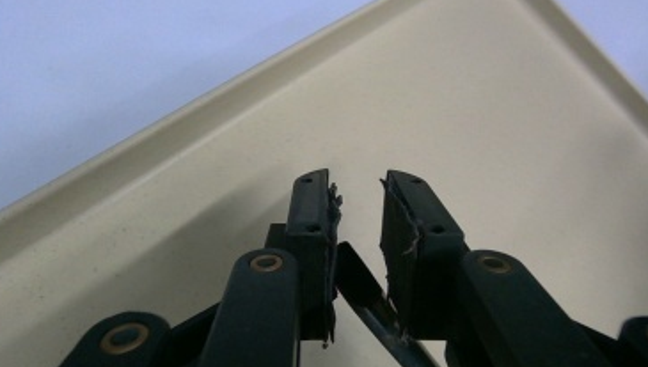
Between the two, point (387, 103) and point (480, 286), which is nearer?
point (480, 286)

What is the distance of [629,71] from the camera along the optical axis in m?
0.264

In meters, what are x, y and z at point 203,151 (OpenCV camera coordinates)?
(-0.040, -0.011, 0.127)

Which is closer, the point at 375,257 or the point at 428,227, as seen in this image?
the point at 428,227

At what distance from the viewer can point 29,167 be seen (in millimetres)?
107

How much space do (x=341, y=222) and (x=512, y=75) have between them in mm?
140

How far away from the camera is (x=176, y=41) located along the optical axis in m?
0.141

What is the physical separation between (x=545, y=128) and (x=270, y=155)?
0.501 feet

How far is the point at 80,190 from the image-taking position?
10.3cm

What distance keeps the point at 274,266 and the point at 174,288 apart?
54 millimetres

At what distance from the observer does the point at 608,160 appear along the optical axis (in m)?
0.214

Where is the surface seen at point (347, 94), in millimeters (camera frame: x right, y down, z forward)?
(9, -37, 160)

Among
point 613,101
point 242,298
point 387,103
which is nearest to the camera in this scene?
point 242,298

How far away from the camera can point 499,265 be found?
7.0cm

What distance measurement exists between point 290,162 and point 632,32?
30.2 centimetres

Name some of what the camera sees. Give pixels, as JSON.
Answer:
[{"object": "handle", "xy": [371, 302]}]

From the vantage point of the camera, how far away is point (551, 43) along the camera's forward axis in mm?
236

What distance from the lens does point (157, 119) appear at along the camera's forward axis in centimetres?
12.7
